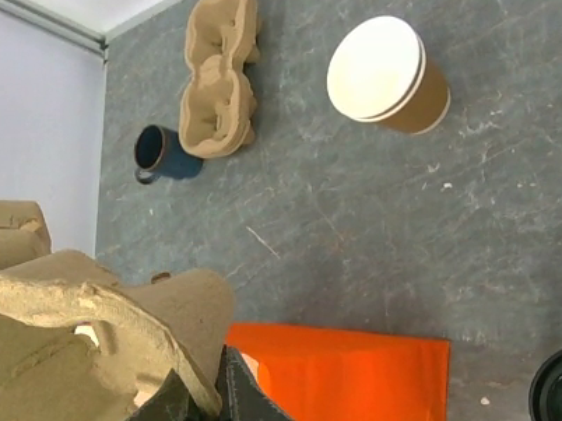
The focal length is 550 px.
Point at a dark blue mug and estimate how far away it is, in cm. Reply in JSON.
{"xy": [161, 157], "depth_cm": 71.1}
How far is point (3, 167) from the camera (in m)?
0.907
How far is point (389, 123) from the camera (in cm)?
50.1
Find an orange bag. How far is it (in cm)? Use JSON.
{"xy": [366, 393], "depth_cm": 39.7}
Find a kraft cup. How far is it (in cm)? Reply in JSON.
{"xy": [385, 83], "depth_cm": 46.7}
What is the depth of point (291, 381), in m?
0.335
